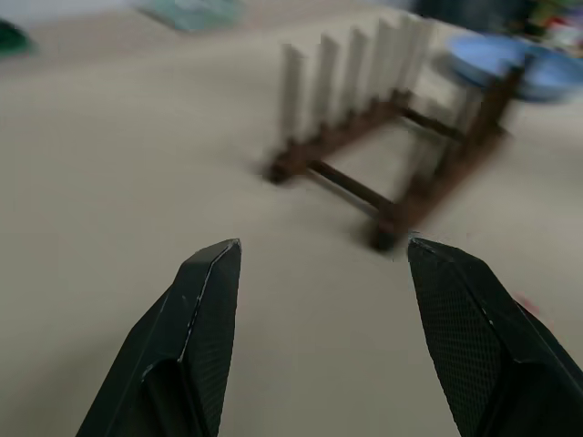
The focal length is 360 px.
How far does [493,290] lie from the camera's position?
0.232ft

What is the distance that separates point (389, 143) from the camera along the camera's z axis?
0.333 m

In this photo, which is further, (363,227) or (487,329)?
(363,227)

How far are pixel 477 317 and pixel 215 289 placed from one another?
0.172 feet

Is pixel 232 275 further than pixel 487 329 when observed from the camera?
Yes

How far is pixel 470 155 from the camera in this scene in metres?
0.293

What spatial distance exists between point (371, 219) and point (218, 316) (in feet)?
0.618

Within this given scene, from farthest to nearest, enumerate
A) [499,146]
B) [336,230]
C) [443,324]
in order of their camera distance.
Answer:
1. [499,146]
2. [336,230]
3. [443,324]

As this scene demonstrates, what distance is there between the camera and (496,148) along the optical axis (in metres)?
0.320

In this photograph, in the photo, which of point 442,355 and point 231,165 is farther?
point 231,165

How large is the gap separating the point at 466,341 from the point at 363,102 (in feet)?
1.180

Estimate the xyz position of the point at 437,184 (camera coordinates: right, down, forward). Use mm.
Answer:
(104, -26, 258)

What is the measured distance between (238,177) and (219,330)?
20.4 cm

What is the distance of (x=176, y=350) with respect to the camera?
0.194 ft

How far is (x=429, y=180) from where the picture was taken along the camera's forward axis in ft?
0.856

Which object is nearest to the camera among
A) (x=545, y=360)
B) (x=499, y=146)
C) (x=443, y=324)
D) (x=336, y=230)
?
(x=545, y=360)

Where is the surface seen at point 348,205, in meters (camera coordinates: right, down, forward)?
(0.041, -0.011, 0.260)

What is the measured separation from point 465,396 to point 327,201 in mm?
195

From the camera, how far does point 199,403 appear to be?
0.065 metres

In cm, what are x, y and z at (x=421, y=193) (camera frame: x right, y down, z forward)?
(8.9, -1.9, 24.7)

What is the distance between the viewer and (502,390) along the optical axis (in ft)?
0.203

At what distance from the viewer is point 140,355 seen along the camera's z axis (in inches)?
2.37

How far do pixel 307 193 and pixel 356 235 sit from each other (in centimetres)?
5.1
